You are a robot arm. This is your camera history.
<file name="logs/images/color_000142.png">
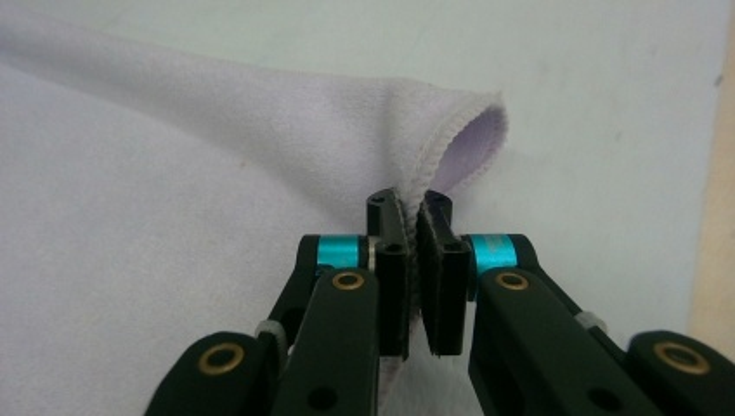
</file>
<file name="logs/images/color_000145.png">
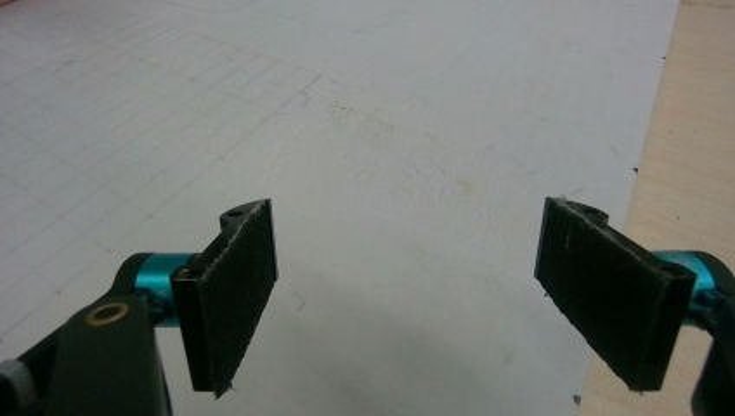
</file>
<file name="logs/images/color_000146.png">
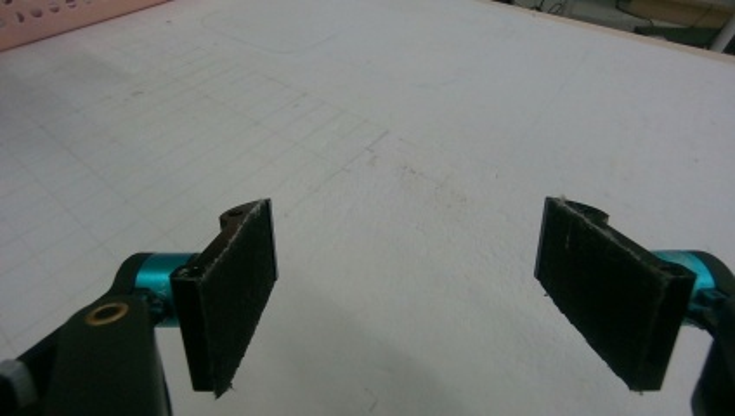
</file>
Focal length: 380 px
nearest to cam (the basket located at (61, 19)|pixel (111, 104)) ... Pixel (111, 104).
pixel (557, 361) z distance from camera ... 150 millimeters.
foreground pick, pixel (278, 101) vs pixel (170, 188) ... Pixel (170, 188).
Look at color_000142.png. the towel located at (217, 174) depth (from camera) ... 158 millimeters.
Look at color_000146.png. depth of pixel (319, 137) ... 250 millimeters.
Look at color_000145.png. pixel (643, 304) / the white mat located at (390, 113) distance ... 183 millimeters.
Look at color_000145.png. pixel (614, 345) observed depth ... 74 millimeters.
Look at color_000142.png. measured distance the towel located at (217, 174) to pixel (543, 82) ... 144 millimeters.
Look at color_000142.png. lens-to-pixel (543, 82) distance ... 160 millimeters.
